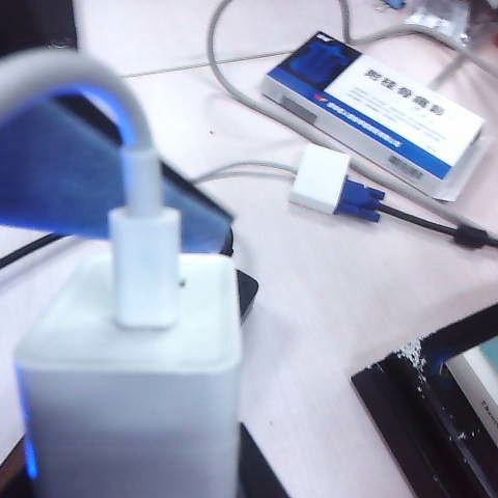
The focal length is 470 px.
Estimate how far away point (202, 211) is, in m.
0.119
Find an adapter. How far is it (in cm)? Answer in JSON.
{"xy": [326, 182], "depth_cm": 40.5}
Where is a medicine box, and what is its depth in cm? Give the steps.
Location: (371, 99)
Endpoints: (288, 56), (473, 168)
Span in the image = sqrt((473 - 288)^2 + (168 - 56)^2) = 216 px
Real span ≈ 20.1 cm
Depth = focal length * real span / span in the image = 470 * 20.1 / 216 = 43.7 cm
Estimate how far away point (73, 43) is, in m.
0.484
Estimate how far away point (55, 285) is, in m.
0.361
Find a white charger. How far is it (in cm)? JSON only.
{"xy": [134, 384], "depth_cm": 6.8}
